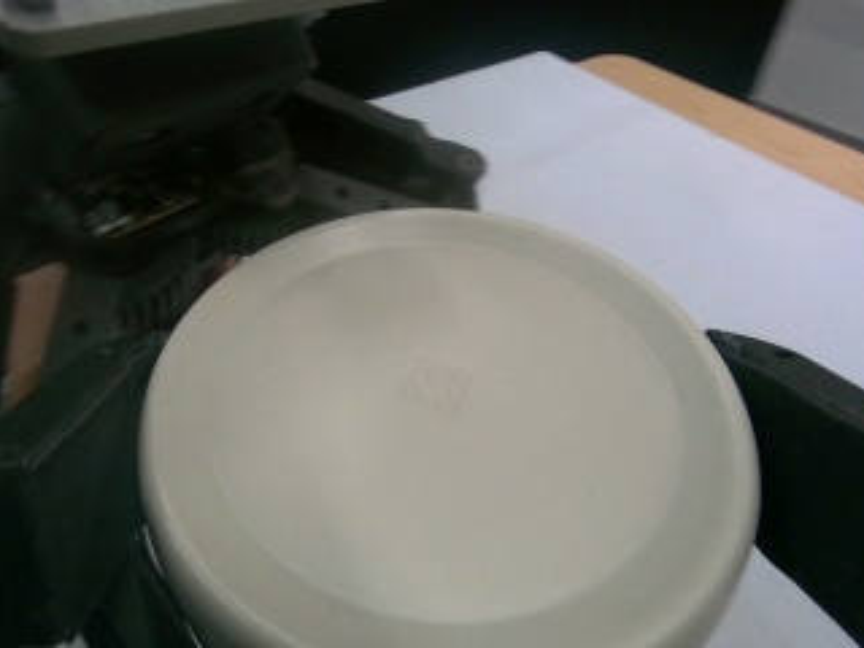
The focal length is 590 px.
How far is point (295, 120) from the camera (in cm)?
13.2
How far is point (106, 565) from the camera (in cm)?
7.3
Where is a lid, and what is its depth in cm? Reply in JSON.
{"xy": [449, 457], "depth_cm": 7.6}
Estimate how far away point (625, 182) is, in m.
0.403
